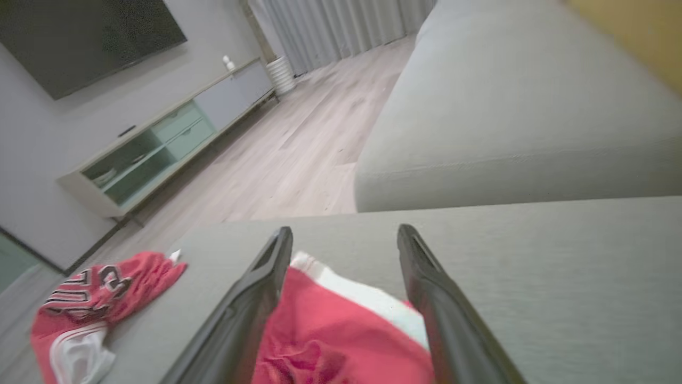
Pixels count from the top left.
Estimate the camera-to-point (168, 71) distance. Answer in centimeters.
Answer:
227.6 cm
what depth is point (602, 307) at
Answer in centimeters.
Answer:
18.5 cm
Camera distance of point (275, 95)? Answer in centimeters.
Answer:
302.2 cm
